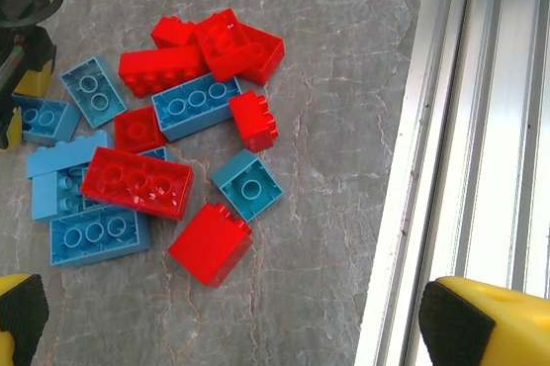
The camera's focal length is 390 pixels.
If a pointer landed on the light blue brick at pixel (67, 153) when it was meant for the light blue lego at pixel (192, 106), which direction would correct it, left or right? Right
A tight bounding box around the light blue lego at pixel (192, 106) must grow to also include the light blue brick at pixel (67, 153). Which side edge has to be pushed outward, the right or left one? Left
